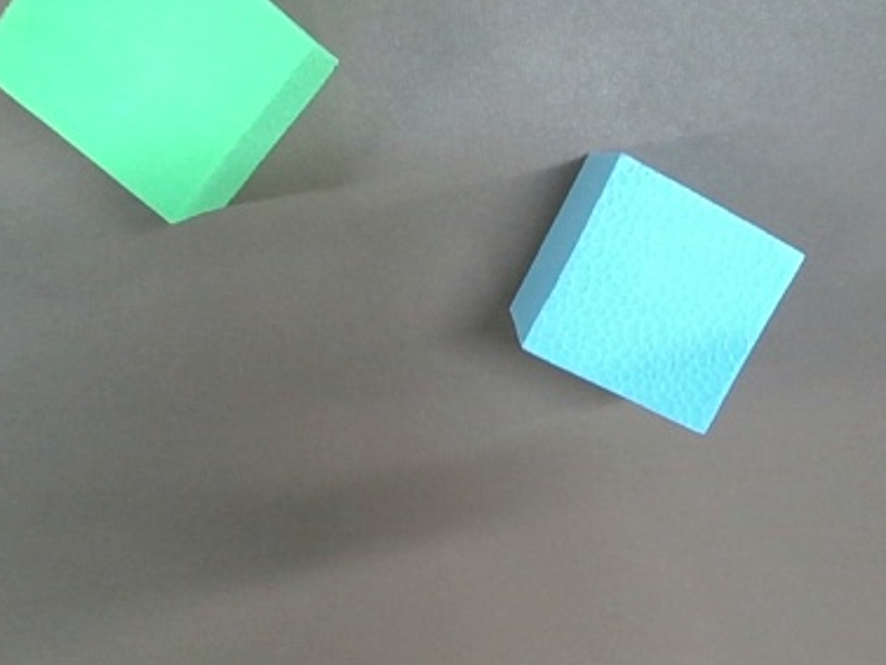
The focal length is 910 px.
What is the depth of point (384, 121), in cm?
29.1
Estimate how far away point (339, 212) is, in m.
0.30
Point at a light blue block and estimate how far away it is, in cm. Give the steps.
Location: (654, 290)
Edges: (602, 385), (702, 196)
Size in pixels = √((702 - 602)² + (385 - 196)²) = 214 px
Physical size ≈ 5.9 cm
Depth = focal length × physical size / size in pixels = 910 × 5.9 / 214 = 25.1 cm
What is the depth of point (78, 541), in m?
0.32
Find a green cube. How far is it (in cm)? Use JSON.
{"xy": [137, 43], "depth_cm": 22.2}
